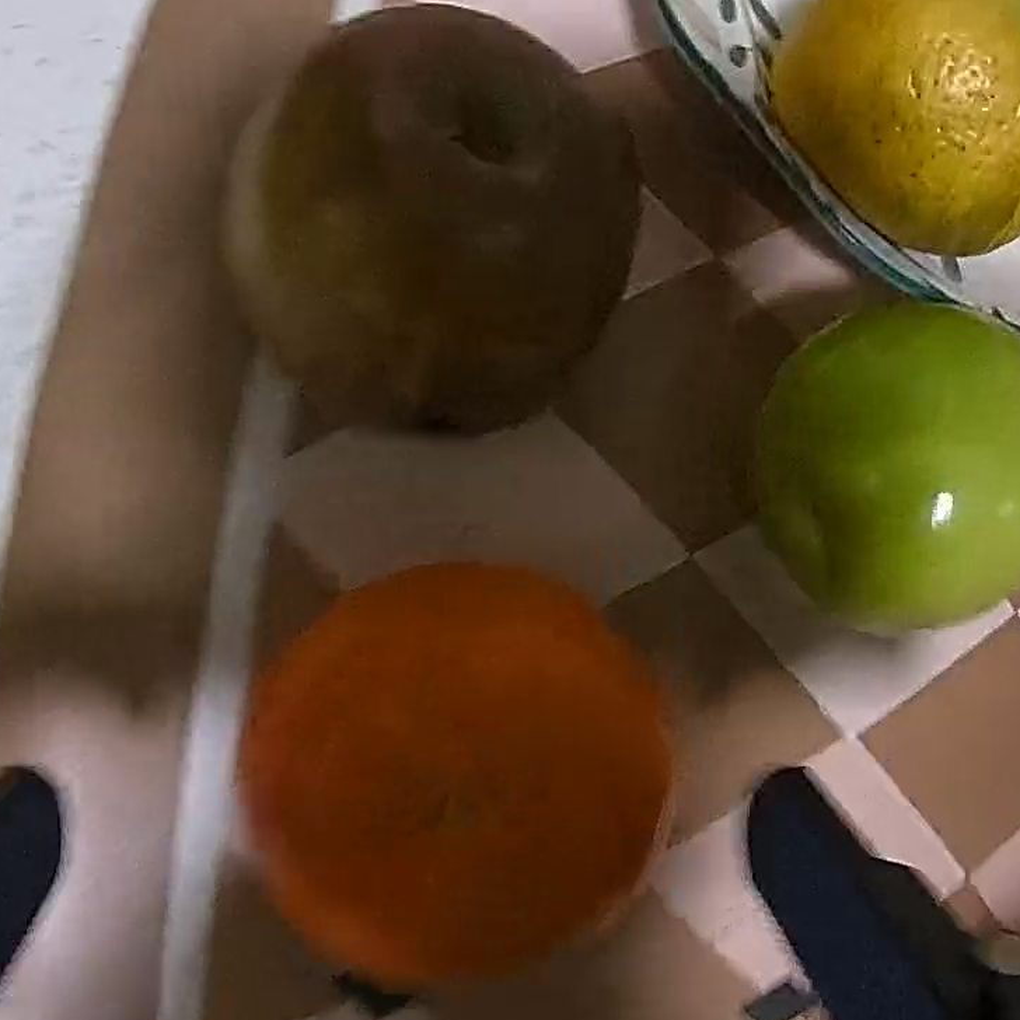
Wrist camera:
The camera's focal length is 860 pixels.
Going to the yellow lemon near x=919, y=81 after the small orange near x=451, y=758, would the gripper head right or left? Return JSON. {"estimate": "right"}
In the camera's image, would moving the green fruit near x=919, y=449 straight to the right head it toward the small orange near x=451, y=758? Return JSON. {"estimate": "no"}
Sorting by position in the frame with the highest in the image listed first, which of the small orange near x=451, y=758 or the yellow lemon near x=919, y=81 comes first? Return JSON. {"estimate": "the yellow lemon"}
